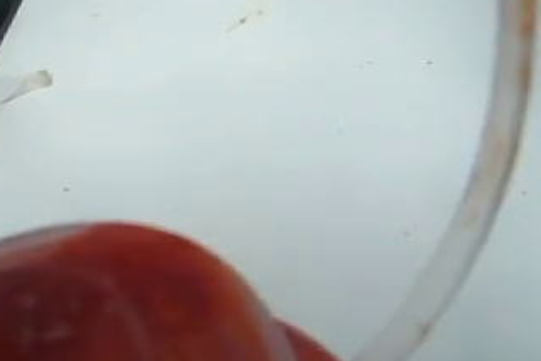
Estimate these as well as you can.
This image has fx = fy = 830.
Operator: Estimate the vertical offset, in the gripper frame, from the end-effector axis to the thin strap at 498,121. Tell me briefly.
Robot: Move 0.043 m down.
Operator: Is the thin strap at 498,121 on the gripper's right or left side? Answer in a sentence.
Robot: With respect to the fingers, the thin strap at 498,121 is located on the right.
